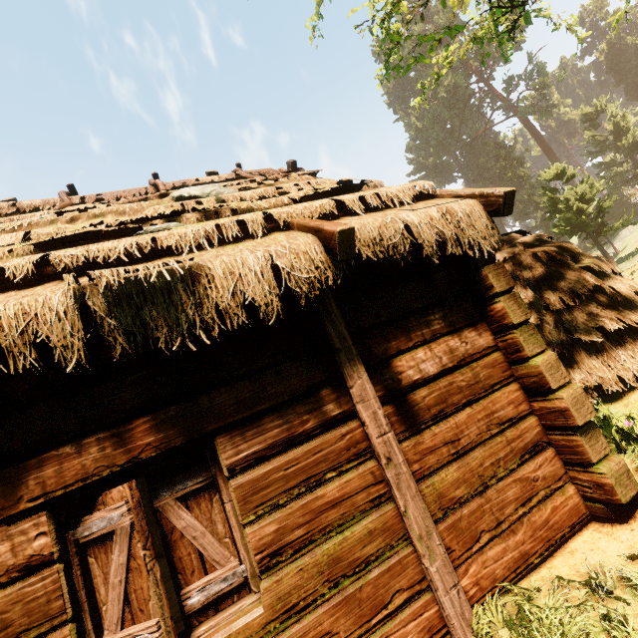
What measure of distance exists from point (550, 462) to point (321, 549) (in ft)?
8.26

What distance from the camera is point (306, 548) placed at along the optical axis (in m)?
2.51

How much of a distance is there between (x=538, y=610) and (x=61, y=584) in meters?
3.47

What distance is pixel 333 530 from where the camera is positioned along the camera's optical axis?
8.50 feet

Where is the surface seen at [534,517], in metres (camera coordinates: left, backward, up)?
(-2.07, -3.07, -1.91)

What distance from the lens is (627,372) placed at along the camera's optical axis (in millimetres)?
4355

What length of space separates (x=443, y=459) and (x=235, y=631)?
6.92 feet

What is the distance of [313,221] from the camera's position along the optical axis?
3.08 metres

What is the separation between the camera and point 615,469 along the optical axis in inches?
119

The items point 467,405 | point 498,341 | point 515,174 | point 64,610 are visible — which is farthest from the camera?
point 515,174

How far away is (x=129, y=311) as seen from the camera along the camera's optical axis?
238 cm

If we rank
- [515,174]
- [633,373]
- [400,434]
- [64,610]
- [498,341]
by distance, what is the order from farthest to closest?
[515,174] → [633,373] → [498,341] → [400,434] → [64,610]

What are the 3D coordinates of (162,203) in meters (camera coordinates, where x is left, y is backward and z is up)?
(2.51, -5.14, 1.85)

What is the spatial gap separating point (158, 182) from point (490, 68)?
72.7m

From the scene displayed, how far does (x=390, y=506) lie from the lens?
277 centimetres

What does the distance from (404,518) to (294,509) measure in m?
0.94

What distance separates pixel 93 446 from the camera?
92.4 inches

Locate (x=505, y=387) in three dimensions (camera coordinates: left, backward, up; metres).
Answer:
(-2.04, -3.47, -0.74)

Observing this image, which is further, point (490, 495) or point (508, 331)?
point (508, 331)

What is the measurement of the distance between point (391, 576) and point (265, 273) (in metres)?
2.68

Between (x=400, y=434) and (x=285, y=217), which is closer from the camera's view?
(x=400, y=434)

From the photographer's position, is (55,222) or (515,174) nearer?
(55,222)

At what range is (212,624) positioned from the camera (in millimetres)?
2293
